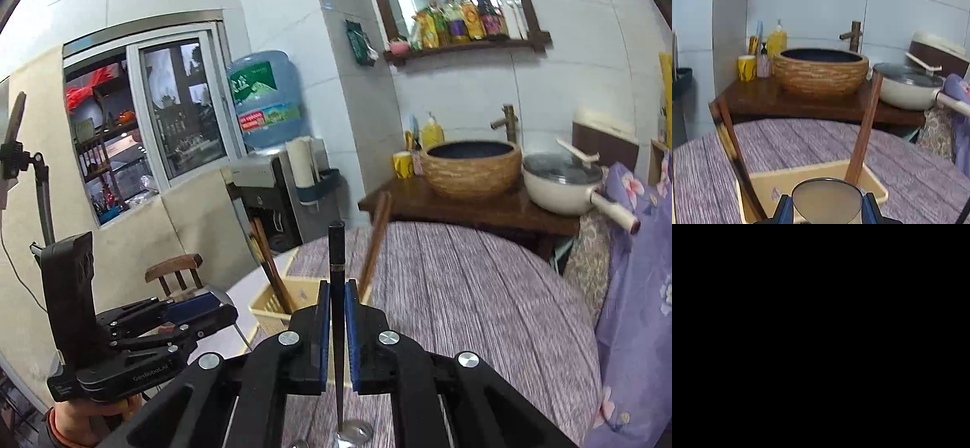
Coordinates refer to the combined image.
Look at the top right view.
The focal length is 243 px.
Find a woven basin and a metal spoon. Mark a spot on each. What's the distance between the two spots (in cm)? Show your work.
Woven basin: pixel (823, 71), depth ≈ 79.2 cm
Metal spoon: pixel (829, 209), depth ≈ 14.3 cm
Gap across the image ≈ 26.9 cm
Depth gap = 79.2 − 14.3 = 64.9 cm
Total distance = √(gap across the image² + depth gap²) = √(26.9² + 64.9²) = 70.3 cm
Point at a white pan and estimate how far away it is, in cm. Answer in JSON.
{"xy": [910, 90], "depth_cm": 79.1}
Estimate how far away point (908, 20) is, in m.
1.092
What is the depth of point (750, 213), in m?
0.221
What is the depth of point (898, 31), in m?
1.121
